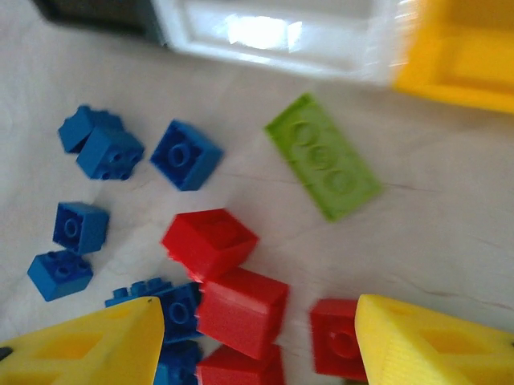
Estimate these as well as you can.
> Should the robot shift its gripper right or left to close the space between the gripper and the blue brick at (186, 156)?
Left.
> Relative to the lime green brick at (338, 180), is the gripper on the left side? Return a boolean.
True
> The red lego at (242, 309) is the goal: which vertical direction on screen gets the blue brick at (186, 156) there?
Down.
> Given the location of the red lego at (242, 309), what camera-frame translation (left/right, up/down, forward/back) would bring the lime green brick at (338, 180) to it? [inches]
Left 1.9in / down 2.6in / forward 0.0in.
